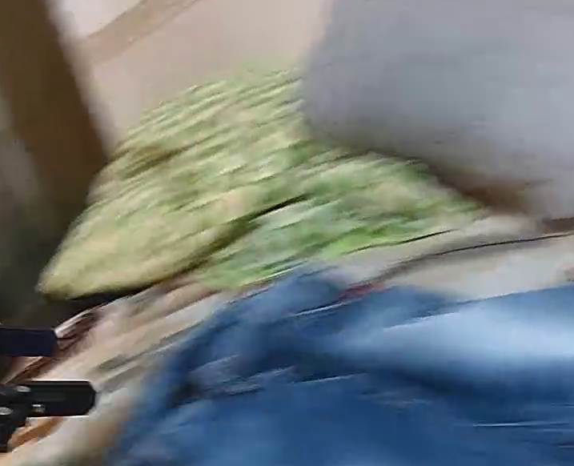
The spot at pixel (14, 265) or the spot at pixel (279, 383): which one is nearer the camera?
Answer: spot at pixel (279, 383)
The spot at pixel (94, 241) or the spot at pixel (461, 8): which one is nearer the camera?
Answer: spot at pixel (461, 8)
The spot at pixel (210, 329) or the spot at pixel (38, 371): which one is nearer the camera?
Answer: spot at pixel (210, 329)
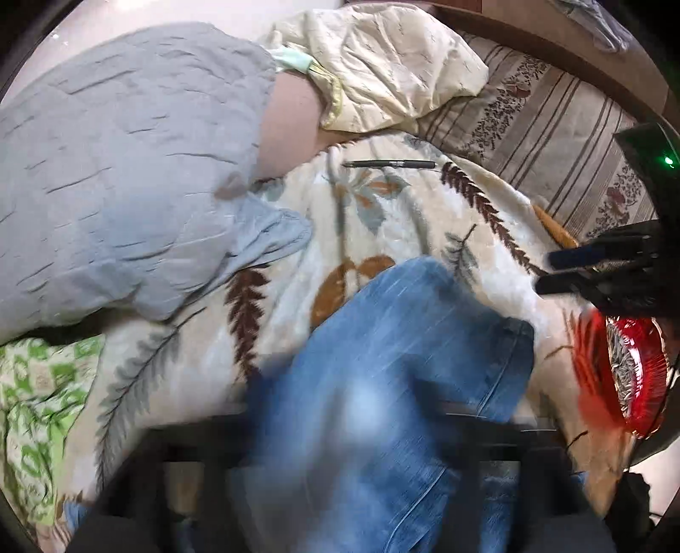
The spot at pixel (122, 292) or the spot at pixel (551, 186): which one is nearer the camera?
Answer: spot at pixel (122, 292)
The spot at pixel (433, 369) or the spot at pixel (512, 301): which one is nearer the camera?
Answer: spot at pixel (433, 369)
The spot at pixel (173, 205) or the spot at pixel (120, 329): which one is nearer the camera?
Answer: spot at pixel (173, 205)
